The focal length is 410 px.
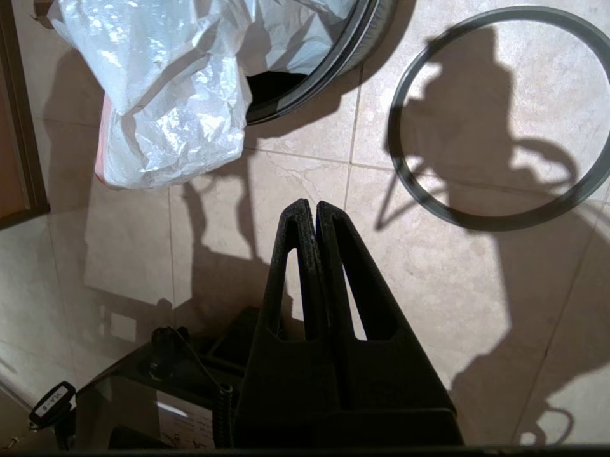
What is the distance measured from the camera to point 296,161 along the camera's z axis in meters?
0.596

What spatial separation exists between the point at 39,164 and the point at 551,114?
0.854 meters

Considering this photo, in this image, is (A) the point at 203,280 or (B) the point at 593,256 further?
(A) the point at 203,280

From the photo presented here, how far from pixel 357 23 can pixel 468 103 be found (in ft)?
0.887

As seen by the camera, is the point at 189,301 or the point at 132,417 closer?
the point at 132,417

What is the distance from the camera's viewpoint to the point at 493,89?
485 mm

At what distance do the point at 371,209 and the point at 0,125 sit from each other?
67.0cm

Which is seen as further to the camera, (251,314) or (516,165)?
(251,314)

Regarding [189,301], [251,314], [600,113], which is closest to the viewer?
[600,113]

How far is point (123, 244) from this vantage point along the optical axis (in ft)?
2.527

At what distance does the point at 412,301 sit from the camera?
2.013 feet

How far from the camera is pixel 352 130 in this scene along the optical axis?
21.82 inches

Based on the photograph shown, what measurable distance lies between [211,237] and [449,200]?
0.381 m

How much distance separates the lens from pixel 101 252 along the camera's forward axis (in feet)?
2.614

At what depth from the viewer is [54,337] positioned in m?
0.942

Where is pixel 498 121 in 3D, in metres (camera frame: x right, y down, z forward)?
(0.226, -0.126, 0.495)

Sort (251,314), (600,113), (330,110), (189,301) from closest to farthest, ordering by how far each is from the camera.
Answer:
(600,113)
(330,110)
(251,314)
(189,301)

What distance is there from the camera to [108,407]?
53.5 centimetres

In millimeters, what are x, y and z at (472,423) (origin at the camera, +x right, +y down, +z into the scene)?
(259, 303, 650)

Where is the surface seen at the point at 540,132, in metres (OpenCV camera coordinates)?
(0.269, -0.110, 0.485)

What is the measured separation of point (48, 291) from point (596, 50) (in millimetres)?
1049

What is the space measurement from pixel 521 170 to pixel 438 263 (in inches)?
6.26

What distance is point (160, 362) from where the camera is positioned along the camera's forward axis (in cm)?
51.3
